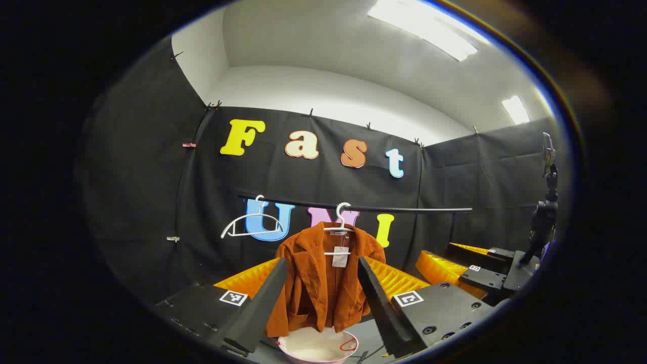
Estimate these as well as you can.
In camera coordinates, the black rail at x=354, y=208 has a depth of 504 millimetres.
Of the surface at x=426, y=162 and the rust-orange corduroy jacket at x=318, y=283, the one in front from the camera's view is the rust-orange corduroy jacket at x=318, y=283.
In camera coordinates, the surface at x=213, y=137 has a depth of 954 millimetres.
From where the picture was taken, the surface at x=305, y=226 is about 1014 millimetres away.
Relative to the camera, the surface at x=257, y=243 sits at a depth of 926 millimetres.
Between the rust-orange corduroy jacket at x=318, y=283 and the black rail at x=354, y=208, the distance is 295 millimetres.
